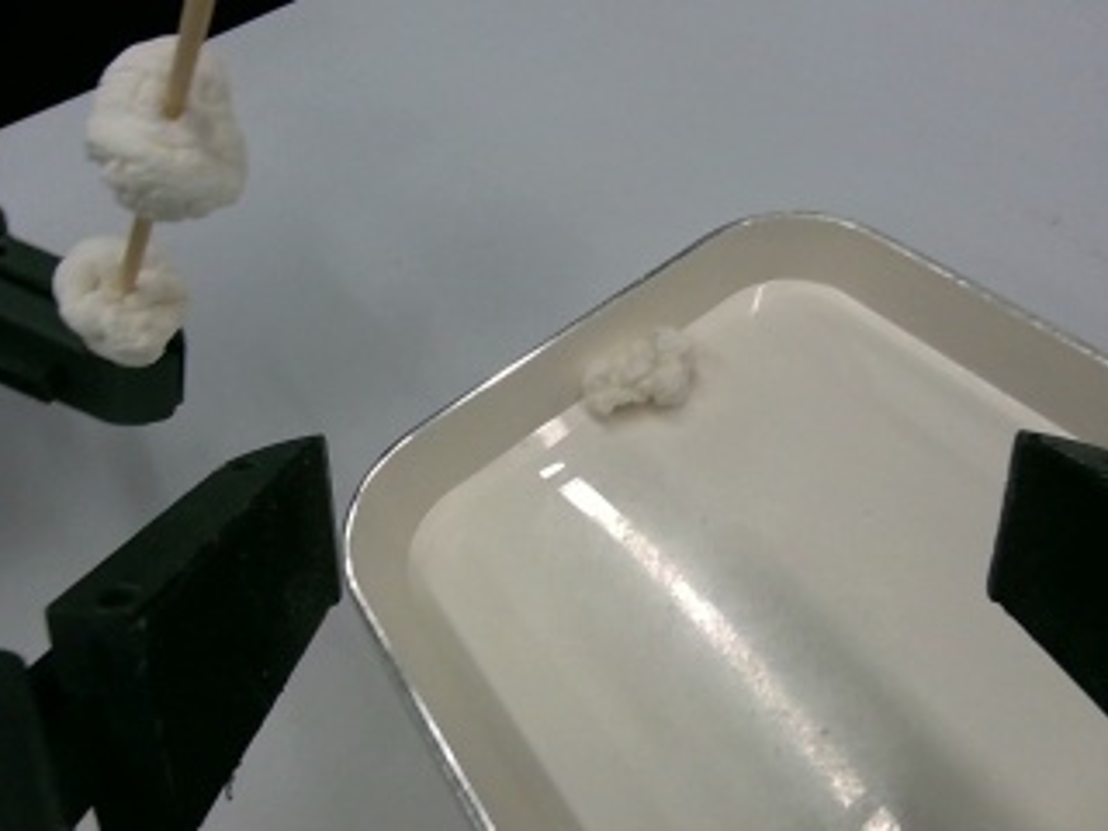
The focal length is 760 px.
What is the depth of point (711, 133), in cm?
25.9
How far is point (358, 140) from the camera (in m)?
0.303
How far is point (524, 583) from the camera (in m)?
0.166
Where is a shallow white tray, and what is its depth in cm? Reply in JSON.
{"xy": [701, 642], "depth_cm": 15.0}
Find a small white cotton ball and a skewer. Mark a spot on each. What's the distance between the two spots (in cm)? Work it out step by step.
Small white cotton ball: at (122, 320), depth ≈ 13.3 cm
Skewer: at (174, 98), depth ≈ 10.8 cm
Offset in the image plane ≈ 3.7 cm
Depth offset = 13.3 − 10.8 = 2.5 cm
Total distance = √(offset in the image plane² + depth offset²) = √(3.7² + 2.5²) = 4.5 cm
